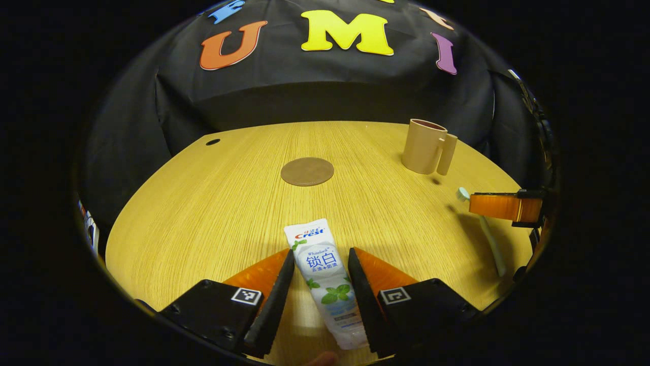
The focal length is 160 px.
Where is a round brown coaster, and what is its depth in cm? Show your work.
Position in the image: (305, 172)
Edge pixels: (281, 171), (333, 171)
Apparent size = 333 - 281 = 52 px
Physical size ≈ 9.4 cm
Distance from the camera = focal length * physical size / apparent size = 160 * 9.4 / 52 = 28.9 cm
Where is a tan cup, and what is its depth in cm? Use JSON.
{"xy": [429, 148], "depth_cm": 22.5}
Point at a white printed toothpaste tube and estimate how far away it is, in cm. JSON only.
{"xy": [328, 291], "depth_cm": 10.8}
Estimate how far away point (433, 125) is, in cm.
24.7
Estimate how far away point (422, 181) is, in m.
0.257
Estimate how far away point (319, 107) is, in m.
0.535
